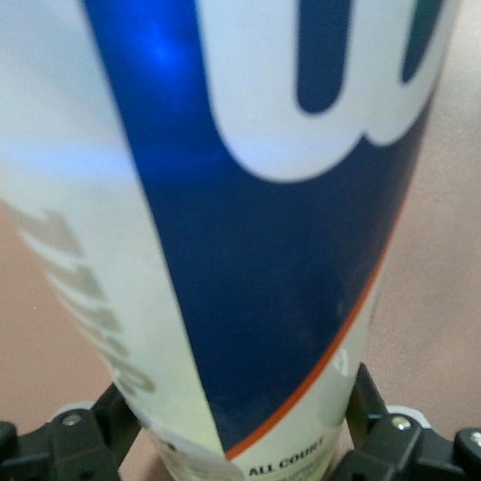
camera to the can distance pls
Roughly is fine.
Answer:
6 cm
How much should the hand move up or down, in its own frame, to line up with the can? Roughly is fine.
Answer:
up 8 cm
